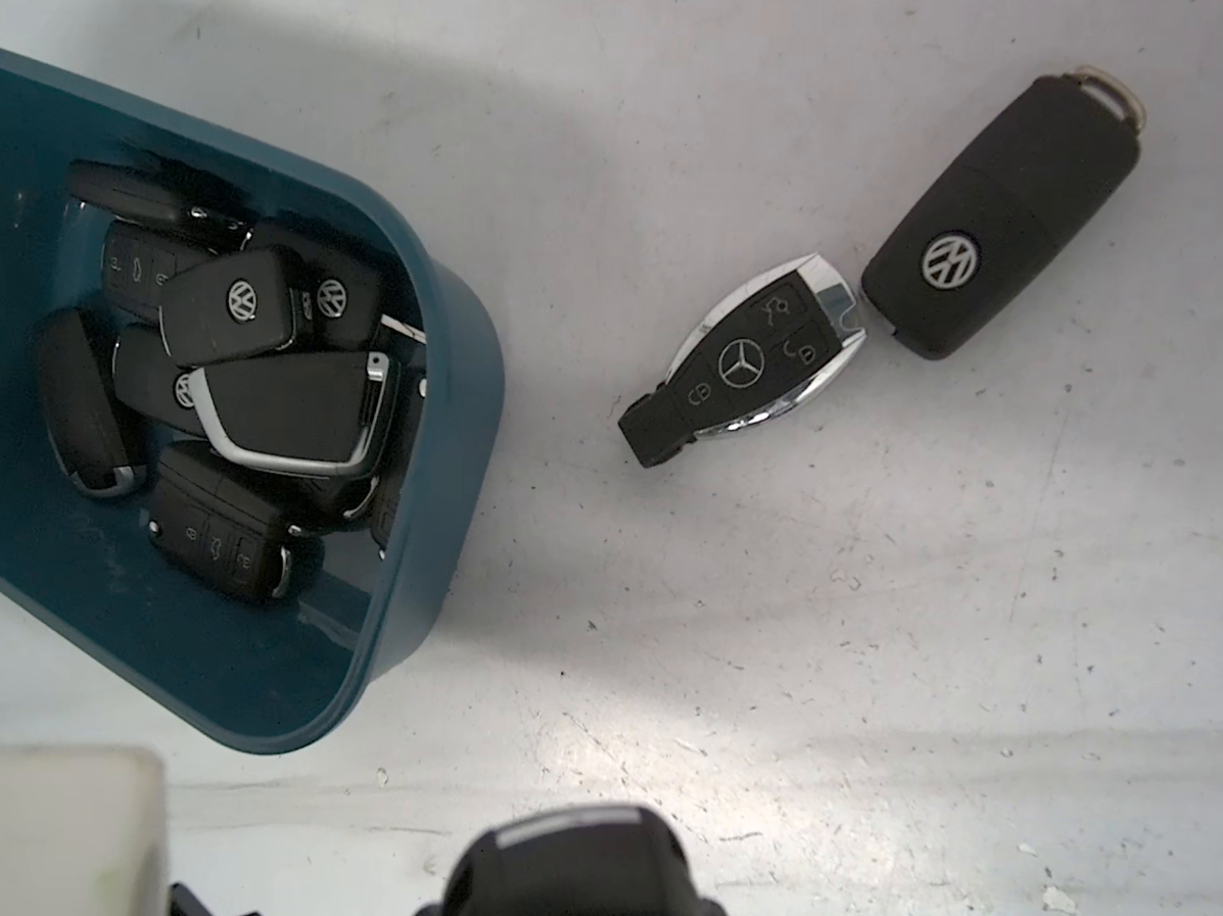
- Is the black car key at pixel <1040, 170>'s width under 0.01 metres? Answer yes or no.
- No.
